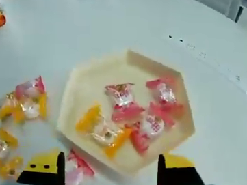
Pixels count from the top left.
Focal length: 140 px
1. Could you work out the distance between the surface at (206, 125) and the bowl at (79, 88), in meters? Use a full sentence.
The segment joining the surface at (206, 125) and the bowl at (79, 88) has a length of 0.239 m.
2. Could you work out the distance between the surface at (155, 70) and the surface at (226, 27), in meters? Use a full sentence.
The segment joining the surface at (155, 70) and the surface at (226, 27) has a length of 0.570 m.
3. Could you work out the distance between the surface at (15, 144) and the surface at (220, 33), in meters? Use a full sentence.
The segment joining the surface at (15, 144) and the surface at (220, 33) has a length of 0.705 m.
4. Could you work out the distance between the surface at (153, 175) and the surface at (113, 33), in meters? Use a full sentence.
The segment joining the surface at (153, 175) and the surface at (113, 33) has a length of 0.340 m.
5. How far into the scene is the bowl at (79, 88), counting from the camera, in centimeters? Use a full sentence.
Measured from the camera, the bowl at (79, 88) is 23.9 cm away.
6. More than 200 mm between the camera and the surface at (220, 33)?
yes
